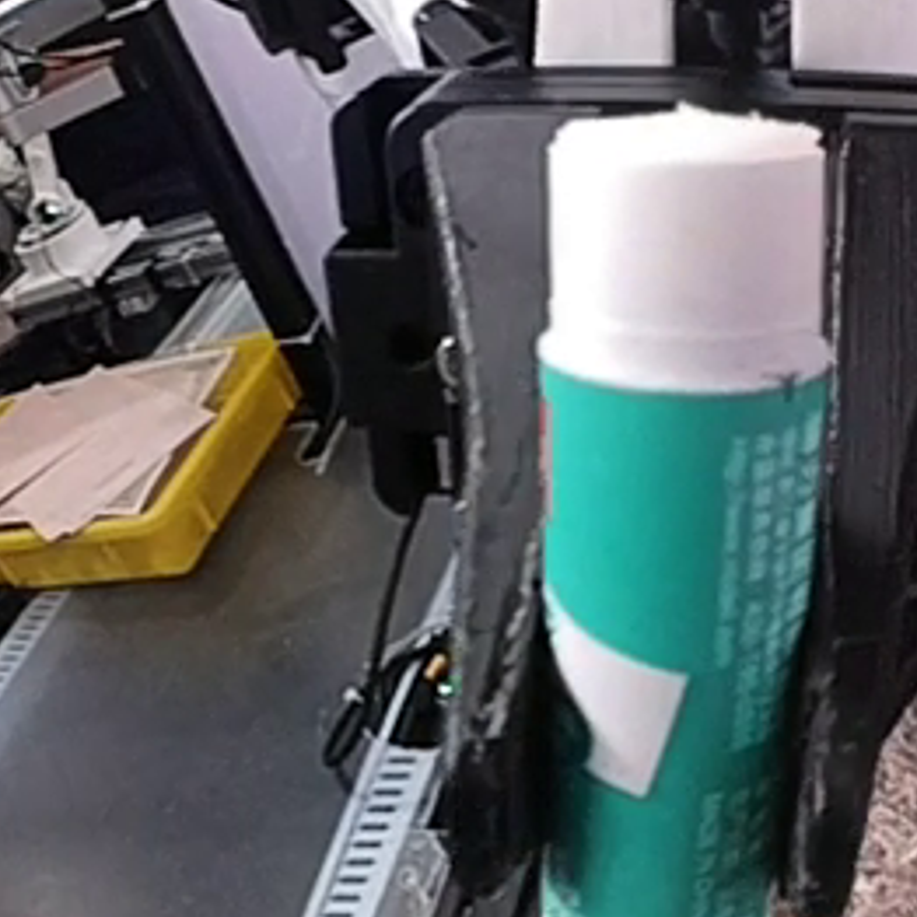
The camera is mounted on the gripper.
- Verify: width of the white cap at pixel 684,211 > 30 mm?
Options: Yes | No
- No
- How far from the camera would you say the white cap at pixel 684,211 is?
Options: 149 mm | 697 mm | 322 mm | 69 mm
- 69 mm
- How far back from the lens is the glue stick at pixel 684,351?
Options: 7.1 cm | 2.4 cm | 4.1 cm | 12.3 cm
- 7.1 cm
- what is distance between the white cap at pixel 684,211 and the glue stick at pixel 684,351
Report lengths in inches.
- 0.3 in
